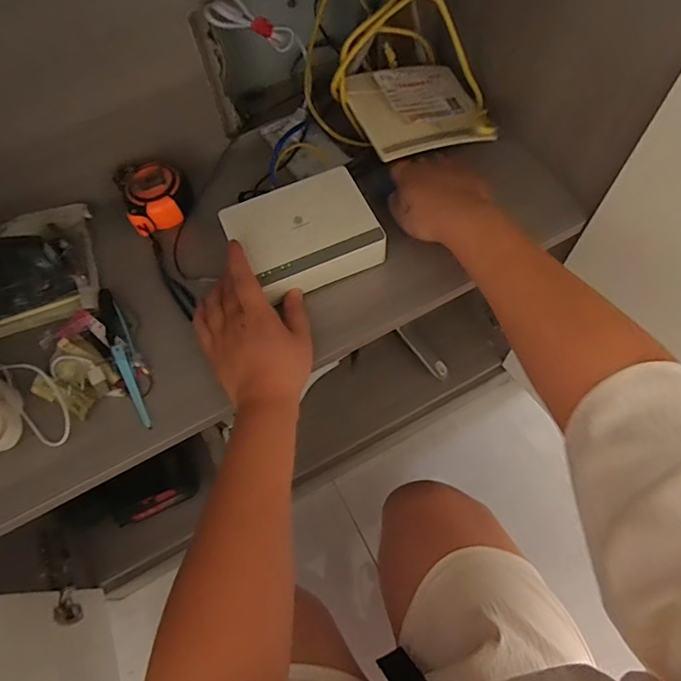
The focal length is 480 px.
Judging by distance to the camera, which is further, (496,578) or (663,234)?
(496,578)

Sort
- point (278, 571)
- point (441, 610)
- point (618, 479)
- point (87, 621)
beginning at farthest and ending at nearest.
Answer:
point (87, 621) > point (441, 610) > point (278, 571) > point (618, 479)

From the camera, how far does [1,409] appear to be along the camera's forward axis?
0.415m

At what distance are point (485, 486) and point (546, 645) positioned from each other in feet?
1.340

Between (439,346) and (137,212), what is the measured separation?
505 mm

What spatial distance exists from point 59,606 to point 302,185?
60.8 cm

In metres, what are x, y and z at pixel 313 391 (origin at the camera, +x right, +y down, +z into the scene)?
(-0.045, 0.087, 0.822)

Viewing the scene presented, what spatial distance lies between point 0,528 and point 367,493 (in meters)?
0.556

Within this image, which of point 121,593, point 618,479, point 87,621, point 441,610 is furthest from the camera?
point 121,593

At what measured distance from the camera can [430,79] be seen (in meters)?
0.542

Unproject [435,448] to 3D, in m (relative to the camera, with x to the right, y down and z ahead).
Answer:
(0.172, 0.197, 0.878)

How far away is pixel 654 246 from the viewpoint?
46.2 cm

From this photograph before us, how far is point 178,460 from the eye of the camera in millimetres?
737

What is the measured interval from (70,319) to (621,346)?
48.5 centimetres

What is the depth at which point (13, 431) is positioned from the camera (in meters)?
0.423

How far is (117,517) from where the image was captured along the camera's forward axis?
0.722m

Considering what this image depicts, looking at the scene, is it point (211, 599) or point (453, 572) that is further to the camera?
point (453, 572)

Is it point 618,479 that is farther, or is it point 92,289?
point 92,289

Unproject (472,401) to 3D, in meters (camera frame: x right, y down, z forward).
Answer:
(0.233, 0.107, 0.853)

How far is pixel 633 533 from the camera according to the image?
0.264 m

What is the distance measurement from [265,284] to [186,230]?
144 mm

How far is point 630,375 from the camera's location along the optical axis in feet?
1.005

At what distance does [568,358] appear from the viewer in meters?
0.344
